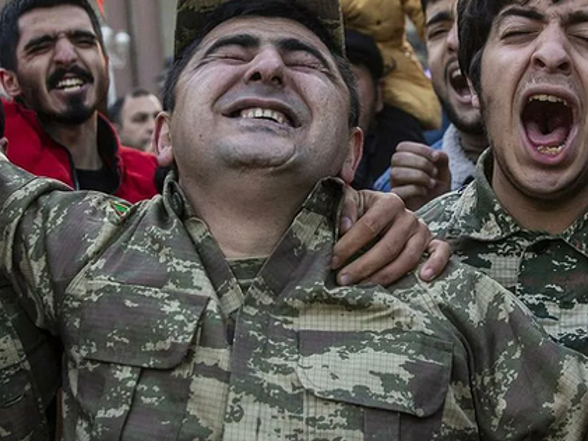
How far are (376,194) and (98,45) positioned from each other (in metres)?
3.30

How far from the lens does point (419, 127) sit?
6.49m

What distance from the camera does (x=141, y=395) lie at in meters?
2.62

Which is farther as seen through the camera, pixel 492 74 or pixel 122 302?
pixel 492 74

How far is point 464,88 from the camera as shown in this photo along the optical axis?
4.84 metres

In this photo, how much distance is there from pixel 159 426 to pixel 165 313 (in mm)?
259

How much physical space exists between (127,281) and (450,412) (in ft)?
2.69

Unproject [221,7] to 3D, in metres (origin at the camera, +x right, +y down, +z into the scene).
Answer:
(-0.20, -0.59, 3.11)

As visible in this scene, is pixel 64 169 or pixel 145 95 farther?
pixel 145 95

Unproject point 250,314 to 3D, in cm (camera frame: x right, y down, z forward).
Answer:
(-10, 22, 267)

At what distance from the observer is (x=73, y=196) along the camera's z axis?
299 centimetres

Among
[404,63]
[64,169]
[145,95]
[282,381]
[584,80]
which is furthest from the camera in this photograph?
[145,95]

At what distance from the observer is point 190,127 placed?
291 cm

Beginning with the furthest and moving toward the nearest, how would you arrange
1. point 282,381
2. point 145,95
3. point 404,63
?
point 145,95 → point 404,63 → point 282,381

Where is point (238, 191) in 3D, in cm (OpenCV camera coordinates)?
(-14, -7, 285)

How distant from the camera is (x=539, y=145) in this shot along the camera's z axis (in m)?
3.14

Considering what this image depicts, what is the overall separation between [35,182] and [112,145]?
2.78m

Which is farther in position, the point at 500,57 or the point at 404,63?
the point at 404,63

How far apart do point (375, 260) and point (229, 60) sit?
70cm

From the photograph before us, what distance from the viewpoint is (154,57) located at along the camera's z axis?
4187cm

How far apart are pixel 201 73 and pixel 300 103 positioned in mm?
274

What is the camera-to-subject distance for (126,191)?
589 centimetres

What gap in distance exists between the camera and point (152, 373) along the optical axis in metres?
2.63
